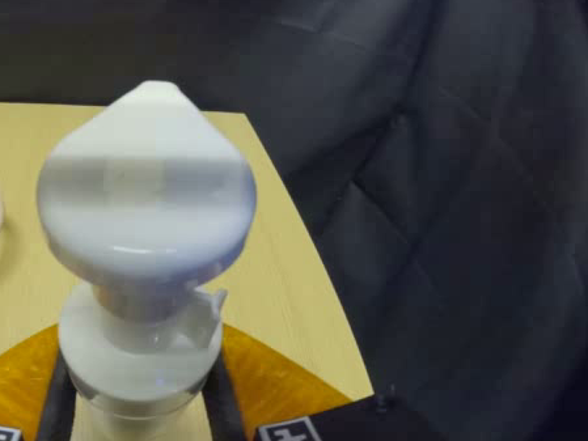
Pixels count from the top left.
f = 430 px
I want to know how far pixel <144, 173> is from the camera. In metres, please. The camera is 0.069 m from pixel <144, 173>.
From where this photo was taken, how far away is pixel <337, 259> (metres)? Around 1.310 m.
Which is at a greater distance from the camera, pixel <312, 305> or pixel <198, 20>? I think pixel <198, 20>.
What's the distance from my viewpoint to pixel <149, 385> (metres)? Around 0.098 m.
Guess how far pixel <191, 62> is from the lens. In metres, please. Roughly 0.735 m.
